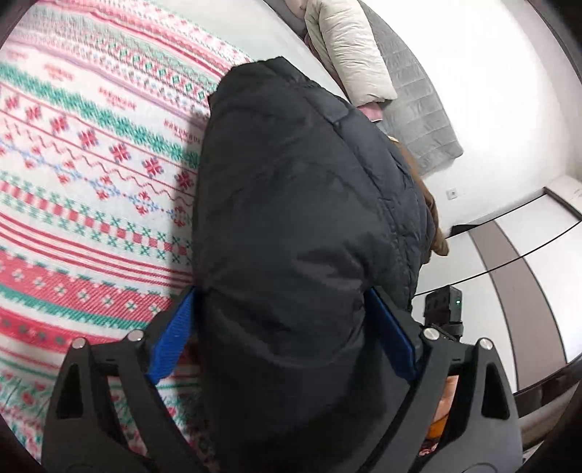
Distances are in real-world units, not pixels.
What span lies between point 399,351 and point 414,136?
1943 mm

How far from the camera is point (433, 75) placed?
1.20 meters

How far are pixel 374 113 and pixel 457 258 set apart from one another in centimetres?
150.5

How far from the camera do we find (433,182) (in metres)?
1.70

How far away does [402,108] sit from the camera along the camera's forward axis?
1415 mm

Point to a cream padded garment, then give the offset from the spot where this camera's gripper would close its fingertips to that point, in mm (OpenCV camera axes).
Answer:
(346, 47), offset (371, -1182, 860)

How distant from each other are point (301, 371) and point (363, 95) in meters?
1.49

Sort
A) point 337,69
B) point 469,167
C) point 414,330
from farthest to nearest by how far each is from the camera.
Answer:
point 469,167 > point 337,69 > point 414,330

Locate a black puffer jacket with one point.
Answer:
(298, 189)

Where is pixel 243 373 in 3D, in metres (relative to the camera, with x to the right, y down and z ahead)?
(-0.019, 0.062, 0.085)

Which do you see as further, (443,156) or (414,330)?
(443,156)

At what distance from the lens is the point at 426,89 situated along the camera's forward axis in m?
1.27

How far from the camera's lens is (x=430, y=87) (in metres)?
1.25

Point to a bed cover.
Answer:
(91, 182)

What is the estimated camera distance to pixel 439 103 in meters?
1.29

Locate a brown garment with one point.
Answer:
(433,218)

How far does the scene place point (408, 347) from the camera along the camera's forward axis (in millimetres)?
70

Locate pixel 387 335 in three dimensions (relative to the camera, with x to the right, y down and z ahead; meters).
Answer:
(0.047, 0.046, 0.087)

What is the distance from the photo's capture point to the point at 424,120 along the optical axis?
4.605 feet

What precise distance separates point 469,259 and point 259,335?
223.5cm

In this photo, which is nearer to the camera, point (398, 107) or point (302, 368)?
point (302, 368)
